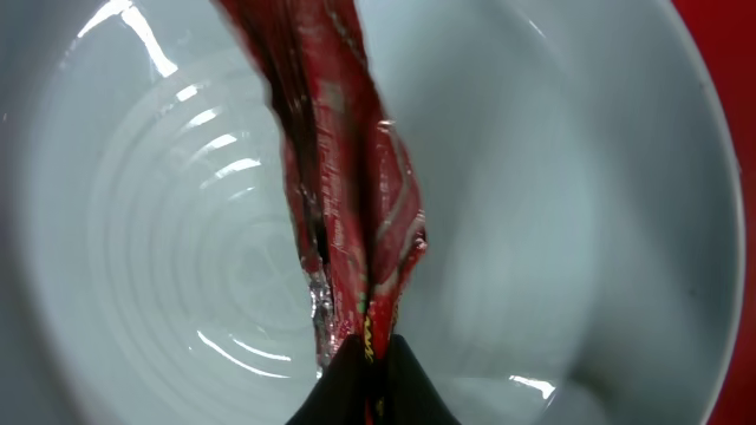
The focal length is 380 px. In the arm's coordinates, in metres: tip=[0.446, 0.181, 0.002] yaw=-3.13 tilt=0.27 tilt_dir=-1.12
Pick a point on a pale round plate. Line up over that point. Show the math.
Pale round plate: pixel (571, 305)
Spot straight below the gripper: (375, 344)
Offset right in the image: about 0.046 m
Offset up in the image: about 0.014 m
Image right, in the arm's axes = (cos(yaw), sin(yaw)) = (cos(-3.13), sin(-3.13)) = (-1.000, -0.012)
Image up, in the arm's axes = (-sin(yaw), cos(yaw)) = (0.012, -1.000)
Move = offset right * image right + offset up * image up = 0.046 * (-1.000, -0.012) + 0.014 * (0.012, -1.000) = (-0.046, -0.015) m
Goal = tip + move = (0.446, 0.181) + (-0.046, -0.015) = (0.400, 0.166) m
Distance to move = sqrt((-0.046)^2 + (-0.015)^2) = 0.048 m
Lined up to begin with (within 0.02 m)? 0.048 >= 0.02, so no
